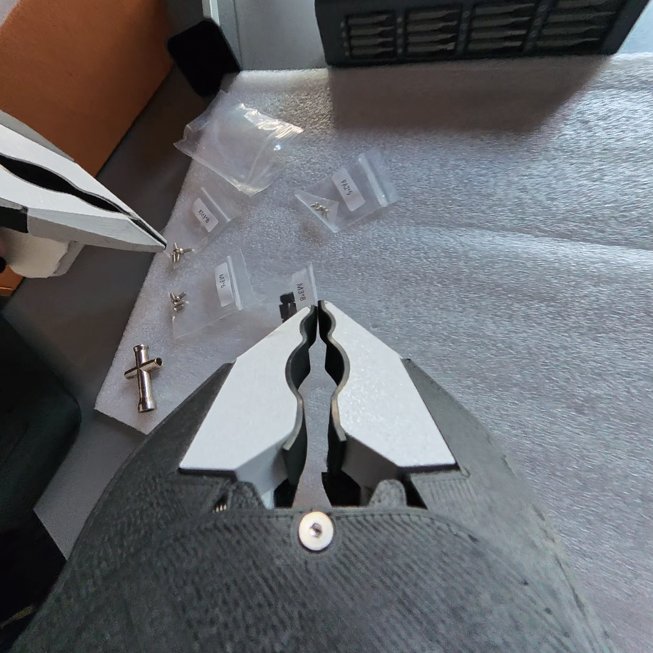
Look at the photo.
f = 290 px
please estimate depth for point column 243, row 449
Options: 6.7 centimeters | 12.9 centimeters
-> 6.7 centimeters
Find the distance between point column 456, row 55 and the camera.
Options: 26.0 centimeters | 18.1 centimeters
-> 18.1 centimeters
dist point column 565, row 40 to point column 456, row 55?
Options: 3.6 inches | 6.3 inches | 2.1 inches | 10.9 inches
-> 2.1 inches
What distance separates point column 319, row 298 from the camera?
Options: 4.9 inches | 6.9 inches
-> 6.9 inches
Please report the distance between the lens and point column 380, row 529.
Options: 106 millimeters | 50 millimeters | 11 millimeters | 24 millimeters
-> 50 millimeters
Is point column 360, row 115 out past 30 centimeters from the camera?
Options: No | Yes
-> No
